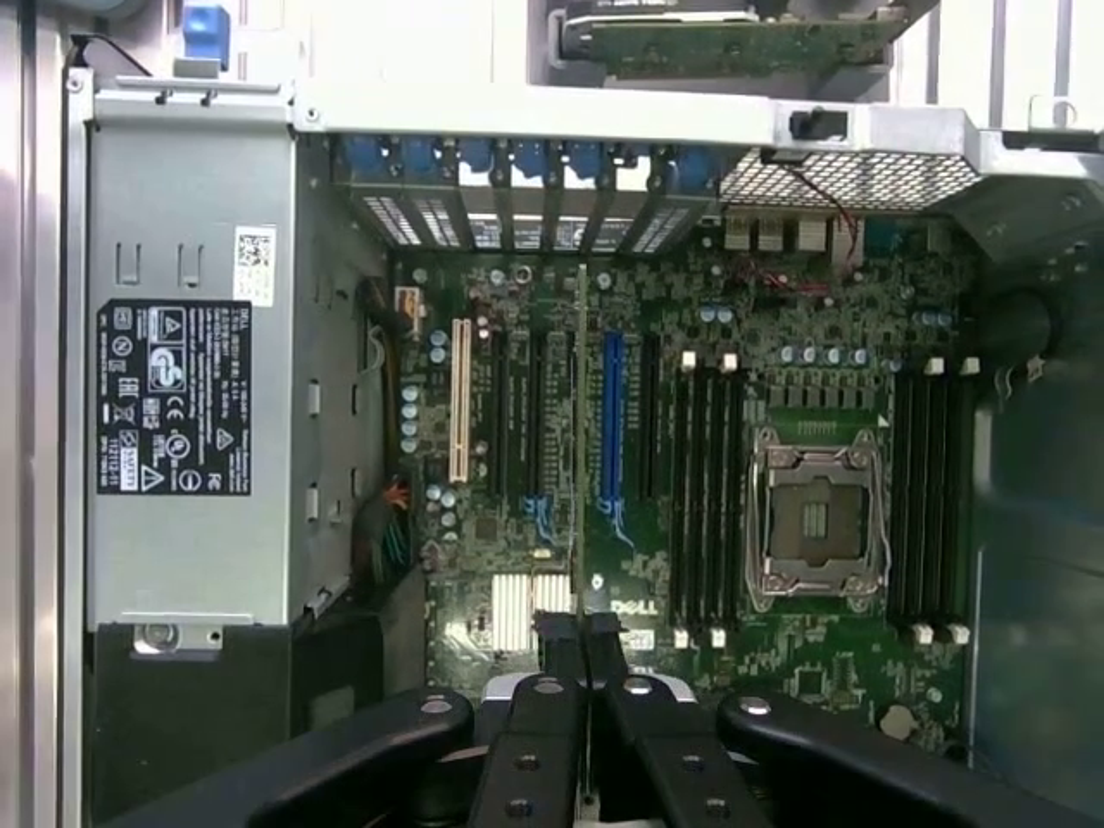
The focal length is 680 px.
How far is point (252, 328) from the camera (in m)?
0.223
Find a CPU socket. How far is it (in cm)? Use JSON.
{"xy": [815, 495], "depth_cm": 37.5}
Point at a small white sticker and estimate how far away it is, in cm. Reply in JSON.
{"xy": [254, 242], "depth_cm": 22.2}
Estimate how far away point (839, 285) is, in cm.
37.7
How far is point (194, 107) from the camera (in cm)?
21.6
